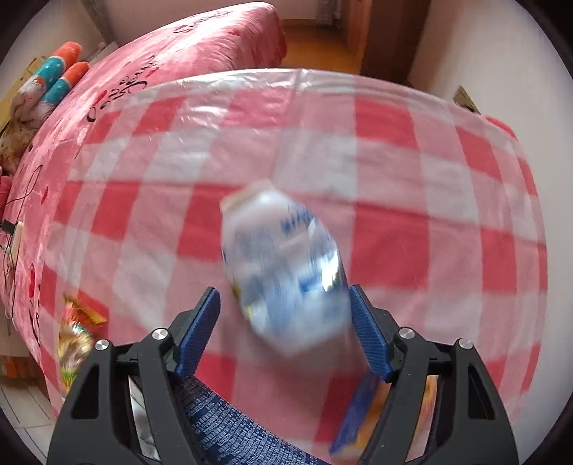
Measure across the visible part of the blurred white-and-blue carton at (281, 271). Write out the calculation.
Real size ≈ 5.8 cm
Edge pixels: (230, 284), (340, 258)
Apparent size = √((340 - 230)² + (284 - 258)²) = 113 px
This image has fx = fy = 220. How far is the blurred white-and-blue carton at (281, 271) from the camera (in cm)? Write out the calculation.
Distance = focal length × real size / apparent size = 220 × 5.8 / 113 = 11.3 cm
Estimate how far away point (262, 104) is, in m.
0.170
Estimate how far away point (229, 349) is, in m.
0.117
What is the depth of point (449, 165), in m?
0.142
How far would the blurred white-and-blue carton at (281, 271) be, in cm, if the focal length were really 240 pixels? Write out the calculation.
Distance = focal length × real size / apparent size = 240 × 5.8 / 113 = 12.3 cm
